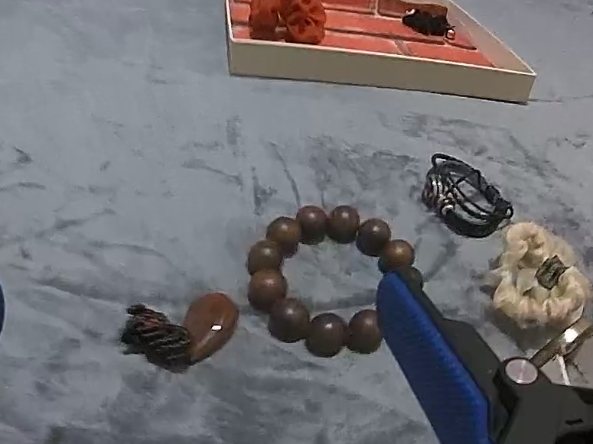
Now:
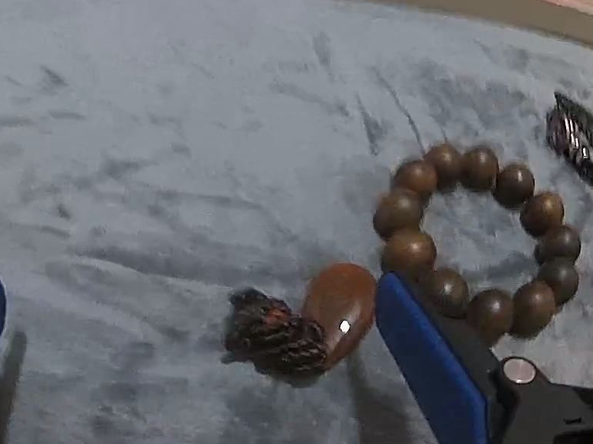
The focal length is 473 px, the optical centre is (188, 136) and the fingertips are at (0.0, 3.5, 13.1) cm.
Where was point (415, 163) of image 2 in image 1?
[283, 221]
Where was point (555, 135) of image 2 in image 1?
[427, 193]
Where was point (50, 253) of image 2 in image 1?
[15, 281]
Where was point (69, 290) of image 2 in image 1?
[27, 305]
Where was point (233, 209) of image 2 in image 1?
[143, 254]
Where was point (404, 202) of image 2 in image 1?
[267, 250]
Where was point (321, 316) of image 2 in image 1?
[194, 327]
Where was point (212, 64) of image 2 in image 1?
[143, 145]
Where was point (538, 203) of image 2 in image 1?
[390, 250]
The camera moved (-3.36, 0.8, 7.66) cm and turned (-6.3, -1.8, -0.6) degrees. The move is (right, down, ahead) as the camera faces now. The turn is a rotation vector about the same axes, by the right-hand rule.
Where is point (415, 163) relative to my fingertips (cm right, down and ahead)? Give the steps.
Match in image 1: (283, 221)
Lens distortion: too large to triangulate
Estimated depth ≈ 17.8 cm
Right of the camera ≈ 9.3 cm
Down from the camera ≈ 1.1 cm
Offset = (right, down, depth) - fingertips = (9.3, 1.1, 17.8) - (0.0, 3.5, 13.1) = (9.3, -2.4, 4.7) cm
Between the fingers? no
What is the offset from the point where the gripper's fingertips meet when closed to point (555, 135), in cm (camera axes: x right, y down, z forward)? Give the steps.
Match in image 1: (427, 193)
Lens distortion: too large to triangulate
Estimated depth ≈ 19.9 cm
Right of the camera ≈ 19.9 cm
Down from the camera ≈ -0.1 cm
Offset = (right, down, depth) - fingertips = (19.9, -0.1, 19.9) - (0.0, 3.5, 13.1) = (19.9, -3.6, 6.8) cm
Between the fingers? no
